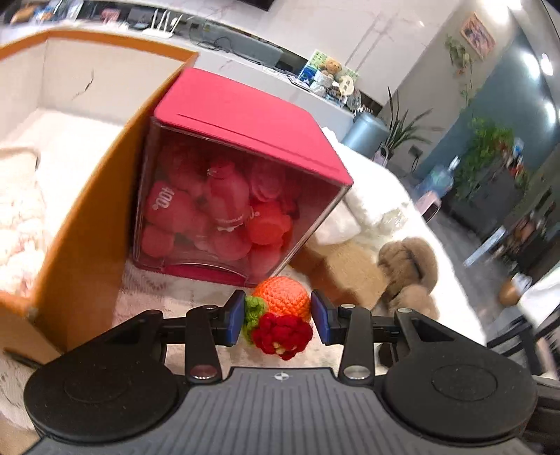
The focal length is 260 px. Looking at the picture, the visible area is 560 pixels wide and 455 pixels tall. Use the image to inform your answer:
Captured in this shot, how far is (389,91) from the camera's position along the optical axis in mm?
1699

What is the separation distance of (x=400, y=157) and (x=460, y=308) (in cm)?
215.0

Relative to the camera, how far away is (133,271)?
15.7 centimetres

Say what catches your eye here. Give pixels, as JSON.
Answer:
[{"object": "orange-walled bin", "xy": [88, 217]}, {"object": "red-lidded clear box", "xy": [238, 196]}]

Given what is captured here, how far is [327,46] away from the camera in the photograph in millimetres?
1430

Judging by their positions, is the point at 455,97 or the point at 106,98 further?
the point at 455,97

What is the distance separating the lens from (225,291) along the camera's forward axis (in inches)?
7.43

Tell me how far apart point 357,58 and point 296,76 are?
46.9 cm

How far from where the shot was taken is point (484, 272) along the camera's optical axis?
6.626 feet

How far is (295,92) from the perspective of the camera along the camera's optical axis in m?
1.467

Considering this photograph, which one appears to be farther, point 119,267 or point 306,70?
point 306,70

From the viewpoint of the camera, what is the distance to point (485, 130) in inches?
70.81

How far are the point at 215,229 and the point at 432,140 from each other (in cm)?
253.9

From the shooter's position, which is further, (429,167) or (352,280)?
(429,167)

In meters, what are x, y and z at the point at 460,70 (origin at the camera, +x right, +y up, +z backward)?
(1.526, 1.398, -1.499)

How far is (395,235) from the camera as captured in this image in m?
0.396

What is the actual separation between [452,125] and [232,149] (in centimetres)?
259.6

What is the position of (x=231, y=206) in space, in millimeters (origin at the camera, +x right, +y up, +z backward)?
(-28, 15, -142)
